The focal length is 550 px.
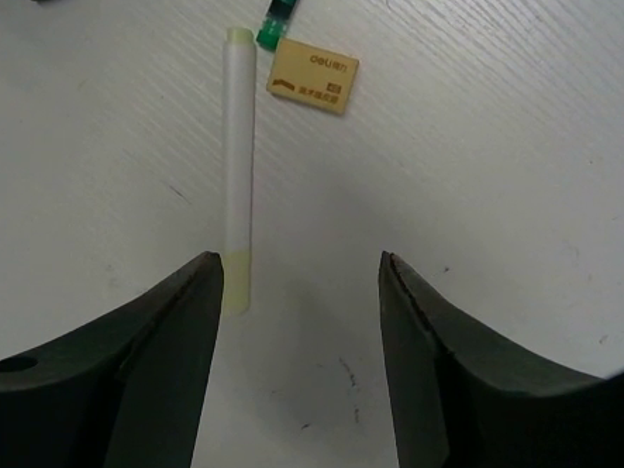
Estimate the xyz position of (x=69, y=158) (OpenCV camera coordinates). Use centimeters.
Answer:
(-10.9, -3.4, 24.9)

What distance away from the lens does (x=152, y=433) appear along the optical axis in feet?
0.305

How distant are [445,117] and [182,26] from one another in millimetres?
115

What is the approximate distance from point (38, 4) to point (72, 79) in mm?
33

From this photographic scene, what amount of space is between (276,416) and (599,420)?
0.813 ft

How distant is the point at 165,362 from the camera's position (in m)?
0.099

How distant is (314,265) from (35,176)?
13.4cm

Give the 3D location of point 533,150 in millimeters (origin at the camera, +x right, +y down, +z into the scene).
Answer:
(90, -34, 221)

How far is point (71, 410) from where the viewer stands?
0.064 m

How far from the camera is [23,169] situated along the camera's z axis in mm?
253

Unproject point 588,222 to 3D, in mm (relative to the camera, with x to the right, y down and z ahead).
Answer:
(115, -5, 227)

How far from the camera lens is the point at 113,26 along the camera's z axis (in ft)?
0.752

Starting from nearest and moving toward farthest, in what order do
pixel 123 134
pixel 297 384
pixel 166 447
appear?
pixel 166 447 → pixel 123 134 → pixel 297 384

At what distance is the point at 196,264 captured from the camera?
135 millimetres

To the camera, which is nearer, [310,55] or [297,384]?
[310,55]

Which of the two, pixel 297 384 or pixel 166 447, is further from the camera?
pixel 297 384

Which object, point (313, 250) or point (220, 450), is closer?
point (313, 250)

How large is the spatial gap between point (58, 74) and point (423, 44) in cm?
15.7

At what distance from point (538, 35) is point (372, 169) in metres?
0.084

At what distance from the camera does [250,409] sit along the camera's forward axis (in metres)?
0.274

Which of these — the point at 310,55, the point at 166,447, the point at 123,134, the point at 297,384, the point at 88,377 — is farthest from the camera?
the point at 297,384

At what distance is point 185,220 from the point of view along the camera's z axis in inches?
9.84

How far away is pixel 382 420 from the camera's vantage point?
0.266 meters
